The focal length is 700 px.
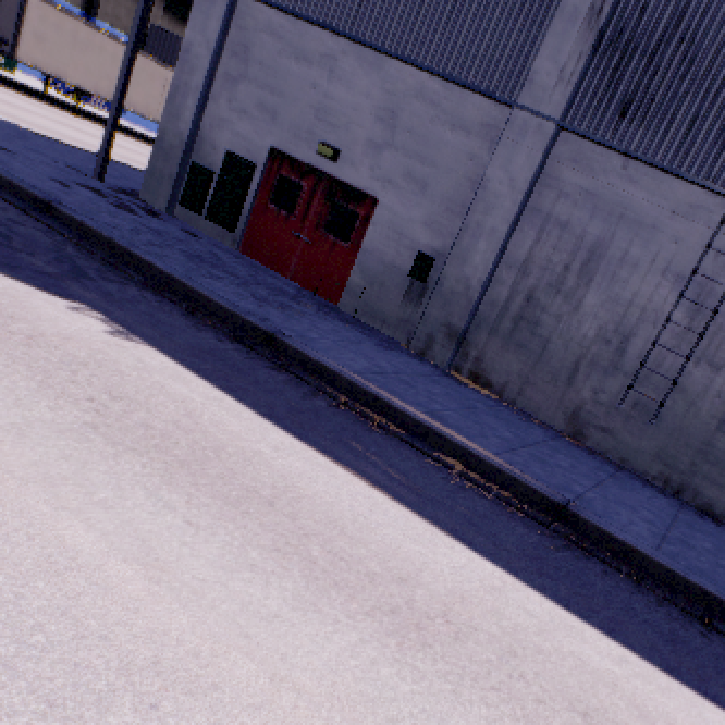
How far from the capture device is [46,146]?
20025mm

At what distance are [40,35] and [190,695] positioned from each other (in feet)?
122

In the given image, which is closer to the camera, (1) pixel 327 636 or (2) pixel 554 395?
(1) pixel 327 636

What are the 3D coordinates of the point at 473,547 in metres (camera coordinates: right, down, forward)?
(1.13, 1.89, 6.75)

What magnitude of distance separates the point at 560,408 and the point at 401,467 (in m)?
6.02

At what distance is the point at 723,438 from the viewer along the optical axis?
1169 cm

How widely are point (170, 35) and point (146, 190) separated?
44687 mm

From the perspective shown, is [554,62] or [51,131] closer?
[554,62]

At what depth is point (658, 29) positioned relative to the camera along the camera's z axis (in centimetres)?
1271

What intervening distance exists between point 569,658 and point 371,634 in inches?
73.9

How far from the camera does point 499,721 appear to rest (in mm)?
4139

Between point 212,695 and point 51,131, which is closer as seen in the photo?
point 212,695

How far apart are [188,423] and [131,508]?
1.95 m

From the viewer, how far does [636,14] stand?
42.3ft

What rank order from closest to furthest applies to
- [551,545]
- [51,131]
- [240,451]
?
[240,451] < [551,545] < [51,131]

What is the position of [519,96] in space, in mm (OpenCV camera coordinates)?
(2986, -4715, 13701)

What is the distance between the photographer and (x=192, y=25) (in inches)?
693

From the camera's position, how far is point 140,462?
5802 mm

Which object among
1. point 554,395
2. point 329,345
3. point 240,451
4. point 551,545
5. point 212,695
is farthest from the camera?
point 554,395

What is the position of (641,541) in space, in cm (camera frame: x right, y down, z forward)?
(361, 231, 838)

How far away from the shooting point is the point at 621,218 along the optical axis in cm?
1284

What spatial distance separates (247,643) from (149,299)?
7.62m

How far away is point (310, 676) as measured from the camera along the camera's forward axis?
3946 mm
